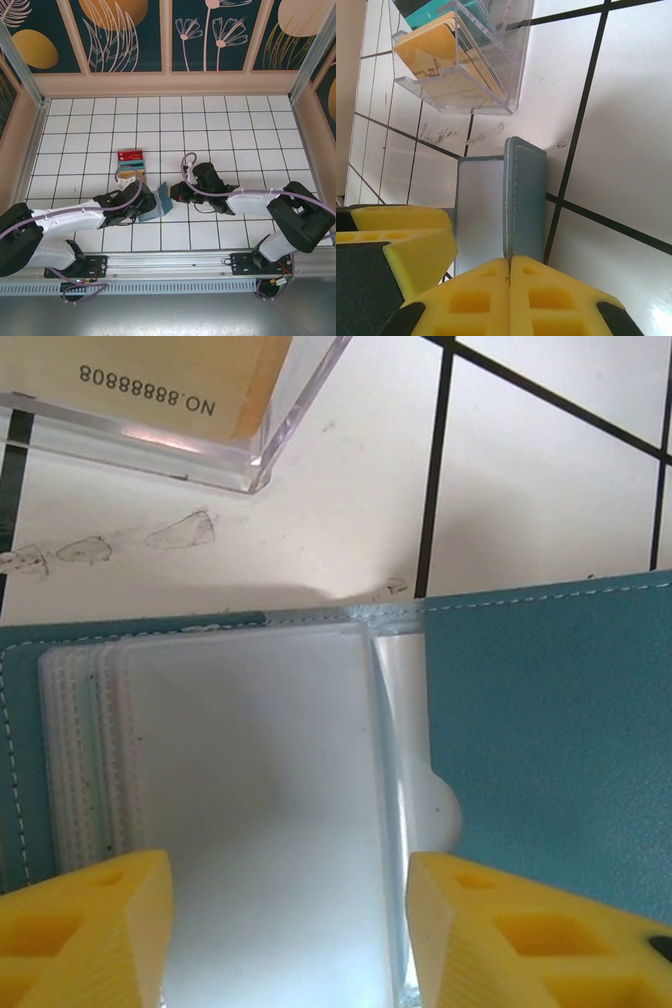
To face the card holder seen at (x=578, y=728) head-on, the arm should shift in its camera frame up.
The left/right gap between the gripper fingers and the card holder seen at (x=578, y=728) measures 60 millimeters to the right.
In the pointing direction, the distance still to close between the jaws and the card holder seen at (x=578, y=728) is 28 millimeters.
